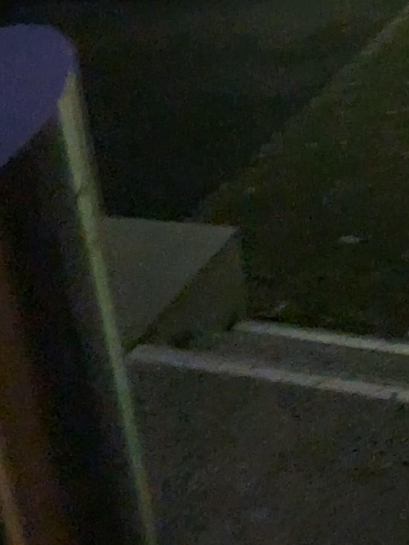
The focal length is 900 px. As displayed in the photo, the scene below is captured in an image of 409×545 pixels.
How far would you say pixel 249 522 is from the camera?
186 centimetres

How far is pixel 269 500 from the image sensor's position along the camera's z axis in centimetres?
191

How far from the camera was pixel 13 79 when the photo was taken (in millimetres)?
1239

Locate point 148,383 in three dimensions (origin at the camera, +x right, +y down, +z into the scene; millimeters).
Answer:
(-147, 289, 2377)

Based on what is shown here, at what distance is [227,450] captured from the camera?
207 centimetres

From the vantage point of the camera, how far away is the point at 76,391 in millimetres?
1299

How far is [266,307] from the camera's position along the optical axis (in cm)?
337

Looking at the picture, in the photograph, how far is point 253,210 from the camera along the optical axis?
14.0 ft

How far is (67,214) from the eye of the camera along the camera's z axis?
1214 millimetres

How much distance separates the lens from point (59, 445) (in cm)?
129

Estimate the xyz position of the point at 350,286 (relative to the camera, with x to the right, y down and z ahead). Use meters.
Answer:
(0.57, 0.05, 3.51)

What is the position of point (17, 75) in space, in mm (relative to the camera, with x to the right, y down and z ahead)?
(-257, -271, 1244)
